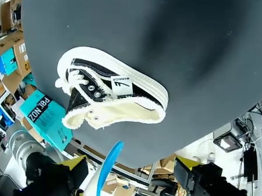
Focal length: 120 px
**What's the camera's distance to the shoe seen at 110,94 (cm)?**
19.5 cm

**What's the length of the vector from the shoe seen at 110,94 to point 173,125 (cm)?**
18.8 cm

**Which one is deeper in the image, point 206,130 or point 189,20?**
point 206,130

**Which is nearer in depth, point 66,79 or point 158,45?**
point 158,45

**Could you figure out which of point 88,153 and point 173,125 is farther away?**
point 88,153

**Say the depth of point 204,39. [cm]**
14.4 cm

